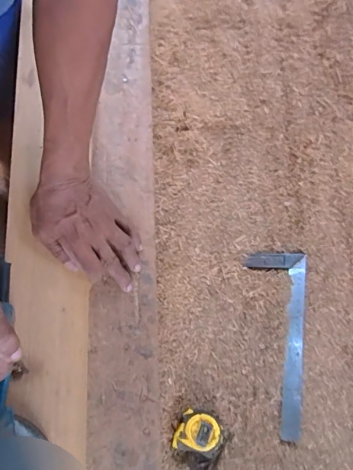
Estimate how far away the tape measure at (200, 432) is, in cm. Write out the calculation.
Edge pixels: (174, 431), (222, 442)
Physical span ≈ 8.0 cm
Span in the image = sqrt((222 - 174)^2 + (442 - 431)^2) = 49 px
Focal length ≈ 410 px
Depth = focal length * physical span / span in the image = 410 * 8.0 / 49 = 66.9 cm
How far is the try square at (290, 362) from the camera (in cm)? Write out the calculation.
Edge pixels: (283, 252), (283, 441)
Physical span ≈ 32.0 cm
Span in the image = 441 - 252 = 189 px
Depth = focal length * physical span / span in the image = 410 * 32.0 / 189 = 69.4 cm
